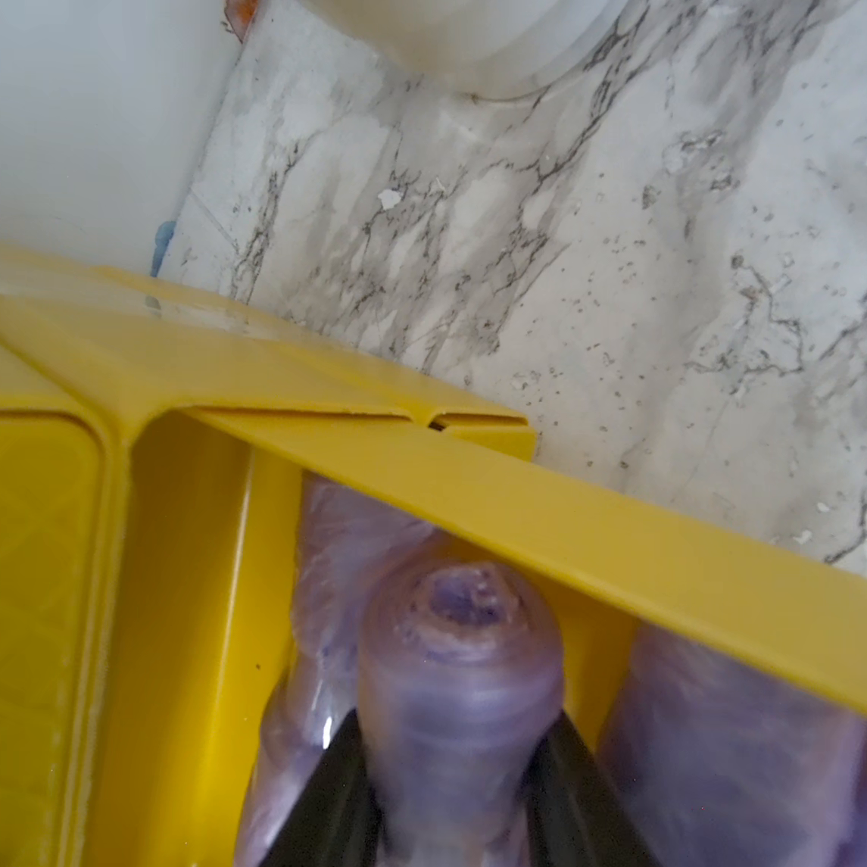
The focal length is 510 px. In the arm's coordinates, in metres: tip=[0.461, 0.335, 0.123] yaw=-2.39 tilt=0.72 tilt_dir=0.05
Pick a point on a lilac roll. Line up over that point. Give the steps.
Lilac roll: at (727, 755)
Where the gripper would land: (443, 741)
Error right in the image ~ 0.046 m
Error up in the image ~ 0.009 m (measured in the arm's xy plane; from this camera angle, the point appears below the landing spot)
Image right, in the arm's axes = (cos(yaw), sin(yaw)) = (cos(-2.39), sin(-2.39)) = (-0.731, -0.683)
Image up, in the arm's axes = (-sin(yaw), cos(yaw)) = (0.683, -0.731)
Move = error right * image right + error up * image up = 0.046 * (-0.731, -0.683) + 0.009 * (0.683, -0.731) = (-0.027, -0.038) m
Goal = tip + move = (0.461, 0.335) + (-0.027, -0.038) = (0.434, 0.297) m
Distance to move = sqrt((-0.027)**2 + (-0.038)**2) = 0.047 m
Lined up to begin with (within 0.02 m)? 0.047 >= 0.02, so no
